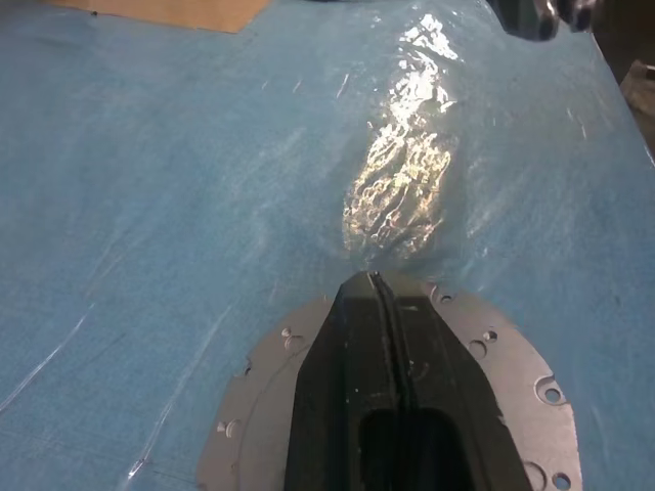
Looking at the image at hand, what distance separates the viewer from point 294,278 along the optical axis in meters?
0.199

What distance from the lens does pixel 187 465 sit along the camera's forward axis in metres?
0.140

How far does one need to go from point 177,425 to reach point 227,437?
1.66 inches

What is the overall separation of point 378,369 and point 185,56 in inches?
14.19

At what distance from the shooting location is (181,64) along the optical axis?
0.333 m

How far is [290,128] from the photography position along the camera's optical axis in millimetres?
281

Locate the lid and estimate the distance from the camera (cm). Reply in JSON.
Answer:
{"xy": [257, 400], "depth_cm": 11.3}

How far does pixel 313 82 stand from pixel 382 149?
99 mm

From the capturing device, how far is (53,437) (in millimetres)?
146

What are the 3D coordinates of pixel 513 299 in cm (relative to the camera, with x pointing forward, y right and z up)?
(19.8, 9.1, -2.5)

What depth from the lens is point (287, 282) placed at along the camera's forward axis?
0.197 meters

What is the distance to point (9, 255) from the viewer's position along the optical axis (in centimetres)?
20.0

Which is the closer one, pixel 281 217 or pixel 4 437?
pixel 4 437

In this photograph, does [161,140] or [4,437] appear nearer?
[4,437]

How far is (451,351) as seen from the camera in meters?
0.069

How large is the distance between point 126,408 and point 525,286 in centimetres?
19.0

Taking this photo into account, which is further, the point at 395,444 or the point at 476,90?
the point at 476,90

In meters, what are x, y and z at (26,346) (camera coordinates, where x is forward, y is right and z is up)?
(0.169, -0.129, -0.042)
